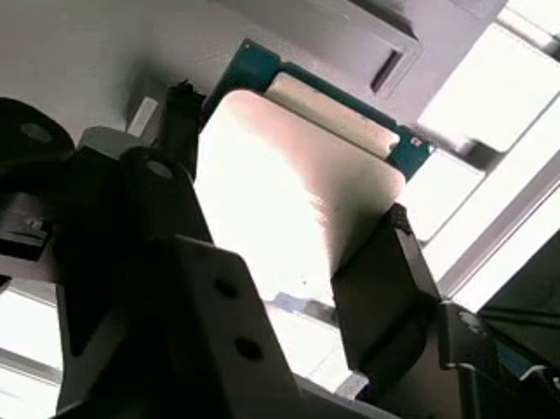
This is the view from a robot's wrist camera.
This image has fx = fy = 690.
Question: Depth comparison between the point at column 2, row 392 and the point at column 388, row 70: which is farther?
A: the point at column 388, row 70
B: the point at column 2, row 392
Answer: B

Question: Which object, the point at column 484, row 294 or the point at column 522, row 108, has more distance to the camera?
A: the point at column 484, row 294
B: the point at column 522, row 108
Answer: A

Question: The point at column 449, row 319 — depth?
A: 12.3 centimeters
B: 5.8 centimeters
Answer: A

